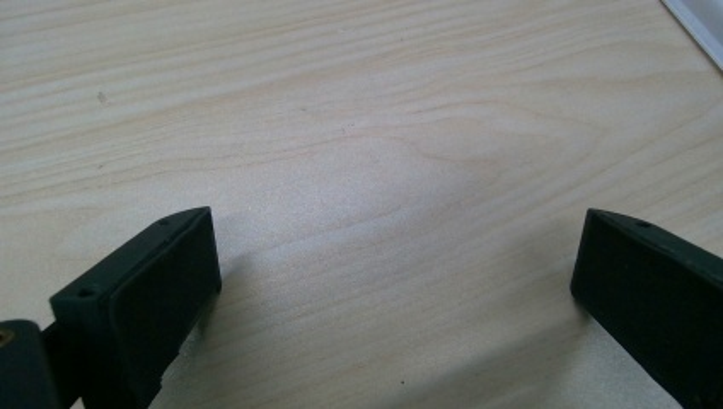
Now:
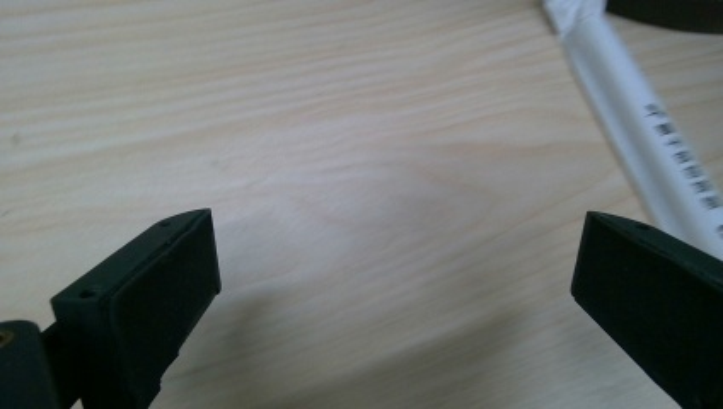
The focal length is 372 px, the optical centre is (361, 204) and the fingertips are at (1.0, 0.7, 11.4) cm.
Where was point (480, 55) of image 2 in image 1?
out of view
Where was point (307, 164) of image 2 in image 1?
[400, 105]
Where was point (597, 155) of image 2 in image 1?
[706, 83]
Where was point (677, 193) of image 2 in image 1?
out of view
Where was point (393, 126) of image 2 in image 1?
[481, 66]
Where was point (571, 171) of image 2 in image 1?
[679, 100]
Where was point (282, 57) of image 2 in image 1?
[357, 7]
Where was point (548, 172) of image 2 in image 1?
[653, 103]
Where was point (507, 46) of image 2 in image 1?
out of view
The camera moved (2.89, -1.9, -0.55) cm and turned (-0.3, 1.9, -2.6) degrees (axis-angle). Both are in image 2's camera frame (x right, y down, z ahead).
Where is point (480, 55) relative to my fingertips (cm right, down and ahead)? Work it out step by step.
Match in image 1: out of view, so can't triangulate
Estimated depth ≈ 15.6 cm
Right of the camera = (x - centre x) * depth / focal length = (480 - 361) * 15.6 / 372 = 5.0 cm
Down from the camera = (y - centre y) * depth / focal length = (55 - 204) * 15.6 / 372 = -6.2 cm
From the fingertips = (right, down, depth) - fingertips = (5.0, -6.2, 15.6) - (1.0, 0.7, 11.4) = (4.0, -6.9, 4.2) cm
If I closed now, would that point be between the fingertips? no
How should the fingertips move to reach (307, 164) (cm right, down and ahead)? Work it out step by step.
Match in image 1: (400, 105)
Lens distortion: small
With the camera's turn undone = (400, 105) rotated by (0.3, -1.9, 2.6) degrees = (392, 105)
Disparity in x = 392 - 307 = 85 px
Pixels from centre = 392 - 361 = 31 px
Depth = (focal length * move right - pixels from centre * move ahead) / disparity = (372 * 2.89 - 31 * (-0.55)) / 85 = (1075.08 - (-17.05)) / 85 = 1092.13 / 85 = 12.8 cm
Right of the camera = (x - centre x) * depth / focal length = (307 - 361) * 12.8 / 372 = -1.9 cm
Down from the camera = (y - centre y) * depth / focal length = (164 - 204) * 12.8 / 372 = -1.4 cm
From the fingertips = (right, down, depth) - fingertips = (-1.9, -1.4, 12.8) - (1.0, 0.7, 11.4) = (-2.9, -2.1, 1.4) cm
If I closed now, would that point be between the fingertips? no
